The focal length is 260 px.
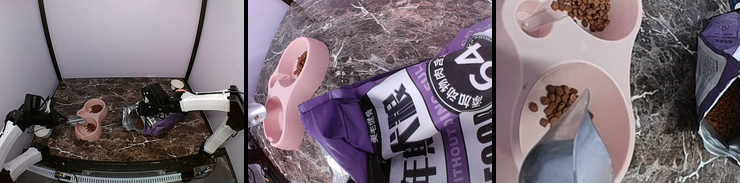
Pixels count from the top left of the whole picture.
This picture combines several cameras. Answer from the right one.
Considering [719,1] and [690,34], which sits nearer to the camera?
[690,34]

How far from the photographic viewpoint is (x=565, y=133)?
0.111 meters

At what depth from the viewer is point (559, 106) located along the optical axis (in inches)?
9.91

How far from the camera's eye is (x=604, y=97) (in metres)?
0.268

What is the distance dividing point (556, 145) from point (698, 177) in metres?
0.431

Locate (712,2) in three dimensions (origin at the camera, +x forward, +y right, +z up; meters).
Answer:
(0.635, 0.255, 0.233)

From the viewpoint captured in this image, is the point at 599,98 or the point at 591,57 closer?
the point at 591,57

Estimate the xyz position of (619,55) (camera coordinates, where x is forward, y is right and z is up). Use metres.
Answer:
(0.263, 0.002, 0.036)

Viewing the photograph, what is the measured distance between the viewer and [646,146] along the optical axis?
1.179 ft

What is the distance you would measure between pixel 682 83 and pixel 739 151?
0.160m

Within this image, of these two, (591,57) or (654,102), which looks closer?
(591,57)

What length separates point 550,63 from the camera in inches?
7.94

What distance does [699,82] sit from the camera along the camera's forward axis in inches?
18.24

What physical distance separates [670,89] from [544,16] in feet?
0.855

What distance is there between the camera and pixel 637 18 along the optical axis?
0.966 ft

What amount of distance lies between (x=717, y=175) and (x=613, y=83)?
0.412 metres

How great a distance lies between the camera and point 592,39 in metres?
0.238
